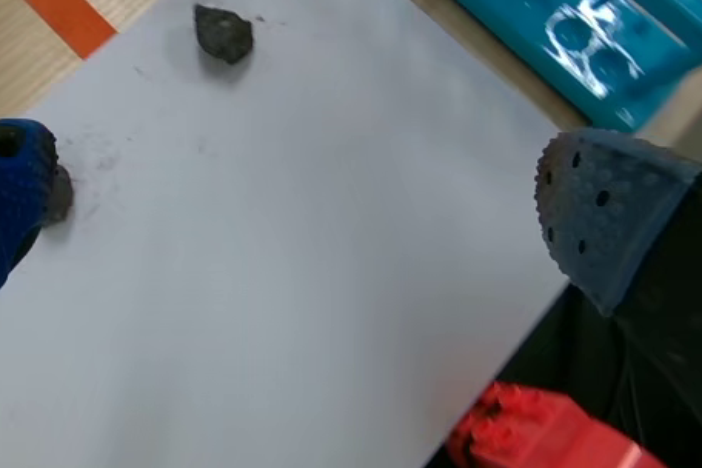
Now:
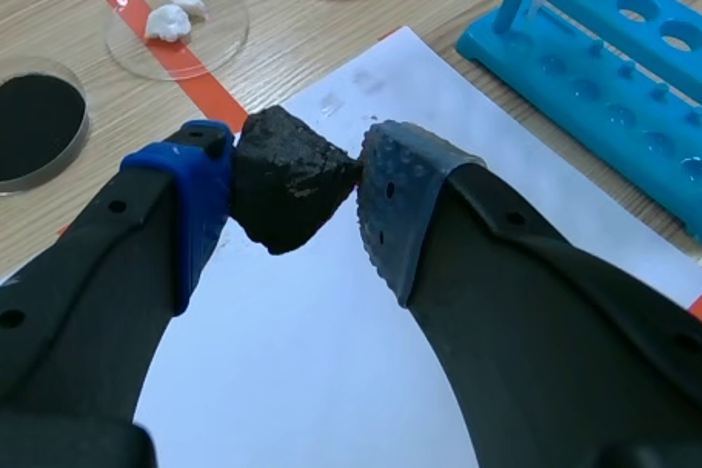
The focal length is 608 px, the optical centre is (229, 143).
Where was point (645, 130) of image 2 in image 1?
[560, 16]
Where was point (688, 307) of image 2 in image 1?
hidden
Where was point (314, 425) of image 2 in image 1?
[220, 400]
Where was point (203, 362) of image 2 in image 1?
[86, 350]
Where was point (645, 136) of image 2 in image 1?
[559, 23]
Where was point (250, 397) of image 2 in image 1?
[145, 382]
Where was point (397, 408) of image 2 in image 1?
[308, 366]
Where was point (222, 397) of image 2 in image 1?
[113, 387]
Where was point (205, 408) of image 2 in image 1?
[95, 403]
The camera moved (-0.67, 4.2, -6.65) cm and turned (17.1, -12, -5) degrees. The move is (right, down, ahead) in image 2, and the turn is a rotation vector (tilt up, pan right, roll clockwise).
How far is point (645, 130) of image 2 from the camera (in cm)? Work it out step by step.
Same point in image 1: (560, 16)
Lens distortion: small
Corrected for the turn = (560, 16) rotated by (-17.1, 12, 5) degrees = (748, 234)
Parallax in y = 234 - 130 = 104 px
Pixels from centre = 234 - 143 = 91 px
Depth = (focal length * move down - pixels from centre * move ahead) / parallax = (608 * 4.2 - 91 * (-6.65)) / 104 = (2553.6 - (-605.15)) / 104 = 3158.75 / 104 = 30.4 cm
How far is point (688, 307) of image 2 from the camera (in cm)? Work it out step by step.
Same point in image 1: hidden, so can't triangulate
Depth by eye ~ 26.7 cm
